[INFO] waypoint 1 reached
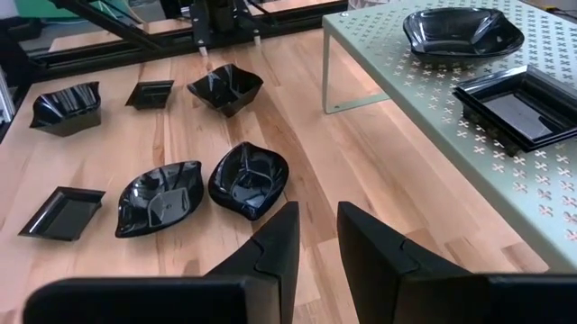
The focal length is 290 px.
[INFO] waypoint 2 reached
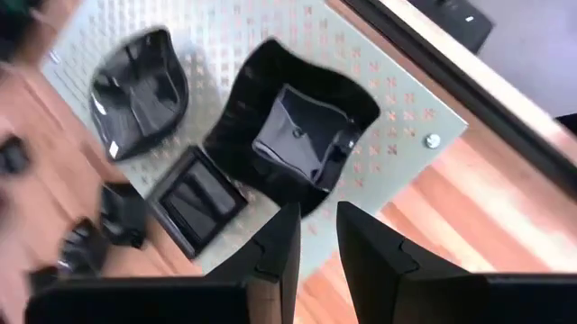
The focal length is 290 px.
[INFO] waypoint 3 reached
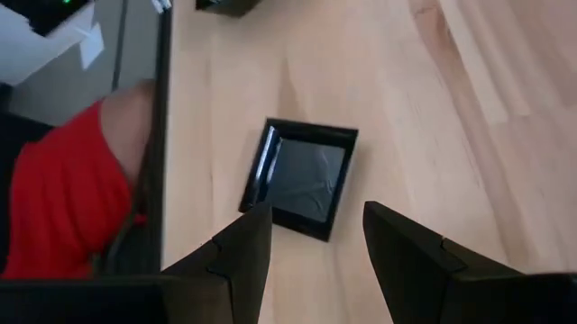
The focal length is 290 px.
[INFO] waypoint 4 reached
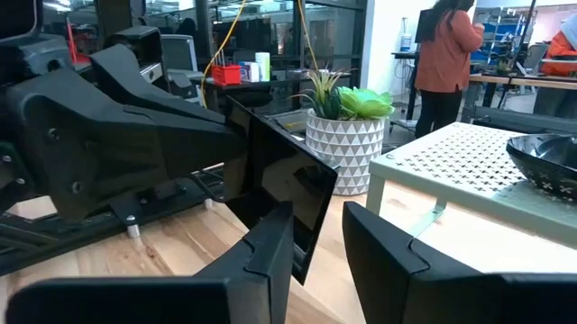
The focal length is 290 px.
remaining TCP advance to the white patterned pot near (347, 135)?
around 333 mm
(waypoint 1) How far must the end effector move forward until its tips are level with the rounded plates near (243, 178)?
around 204 mm
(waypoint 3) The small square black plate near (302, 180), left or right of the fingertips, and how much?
5 mm to the left
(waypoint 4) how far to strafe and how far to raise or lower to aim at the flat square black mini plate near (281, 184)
15 mm to the left; 7 mm up
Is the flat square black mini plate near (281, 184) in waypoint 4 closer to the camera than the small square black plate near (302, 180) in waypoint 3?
yes
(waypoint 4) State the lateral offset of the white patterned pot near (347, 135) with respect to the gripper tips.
72 mm to the right
